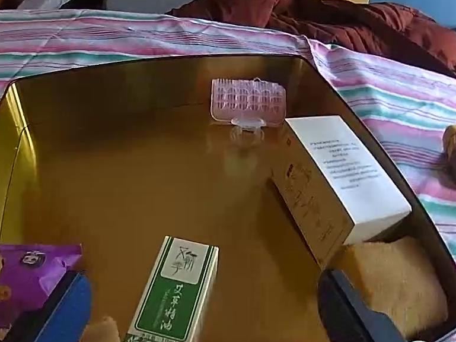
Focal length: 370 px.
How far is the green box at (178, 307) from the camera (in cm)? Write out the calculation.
Actual size ≈ 3.0 cm
Opposite edges: (142, 296), (202, 314)
Apparent size = √((202 − 142)² + (314 − 296)²) = 63 px
Depth = focal length × actual size / apparent size = 370 × 3.0 / 63 = 17.6 cm
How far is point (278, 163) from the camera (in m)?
0.265
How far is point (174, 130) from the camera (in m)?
0.320
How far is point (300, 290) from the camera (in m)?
0.219
